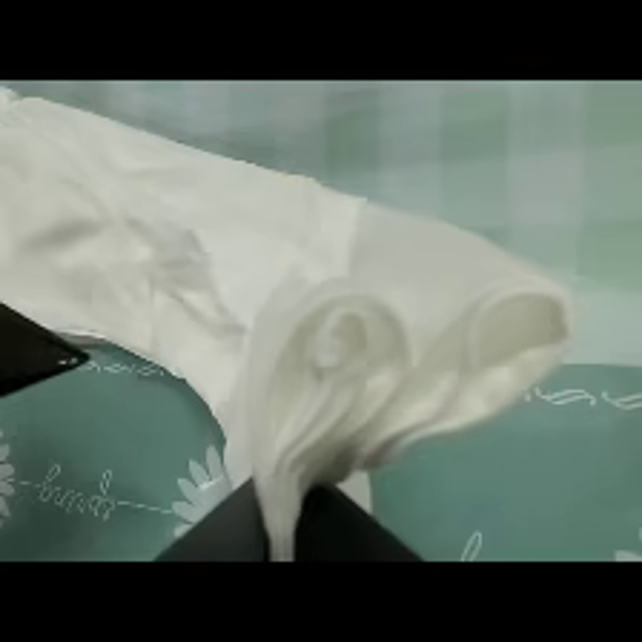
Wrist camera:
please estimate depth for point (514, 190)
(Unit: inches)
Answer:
14.7 in
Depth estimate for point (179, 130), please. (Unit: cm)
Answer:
49.5 cm
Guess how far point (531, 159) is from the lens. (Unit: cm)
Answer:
36.8 cm
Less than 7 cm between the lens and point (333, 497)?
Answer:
no
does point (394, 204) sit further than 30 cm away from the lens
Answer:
yes
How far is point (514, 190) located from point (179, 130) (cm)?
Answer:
25.3 cm
